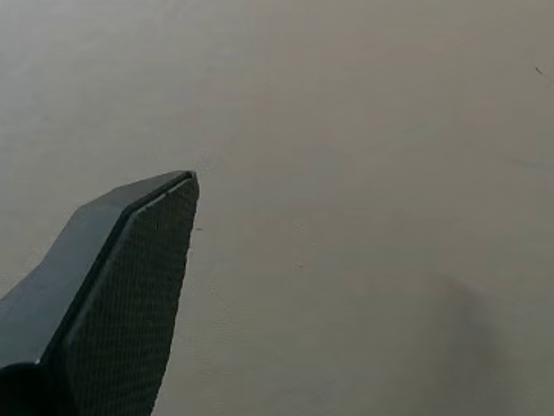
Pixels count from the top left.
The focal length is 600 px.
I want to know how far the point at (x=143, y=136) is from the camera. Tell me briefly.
The depth is 0.139 meters.
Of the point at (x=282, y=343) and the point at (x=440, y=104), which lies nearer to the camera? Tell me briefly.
Looks like the point at (x=282, y=343).
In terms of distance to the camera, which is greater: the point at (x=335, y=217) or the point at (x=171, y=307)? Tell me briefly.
The point at (x=335, y=217) is farther.
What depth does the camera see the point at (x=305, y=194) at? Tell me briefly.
Maybe 0.131 meters.
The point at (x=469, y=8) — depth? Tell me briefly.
About 0.165 meters from the camera.
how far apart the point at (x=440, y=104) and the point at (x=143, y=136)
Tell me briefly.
roughly 0.072 meters
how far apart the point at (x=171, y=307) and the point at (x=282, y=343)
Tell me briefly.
Approximately 0.030 meters.
